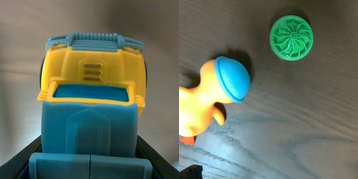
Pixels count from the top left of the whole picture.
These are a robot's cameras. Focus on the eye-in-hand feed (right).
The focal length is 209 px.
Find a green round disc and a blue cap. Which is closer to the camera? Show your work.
Green round disc: pixel (291, 37), depth ≈ 23.8 cm
Blue cap: pixel (233, 79), depth ≈ 21.6 cm
Depths: 21.6 < 23.8
Closer: blue cap
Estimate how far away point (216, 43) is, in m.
0.254
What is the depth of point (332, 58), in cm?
27.7
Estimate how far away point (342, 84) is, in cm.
28.4
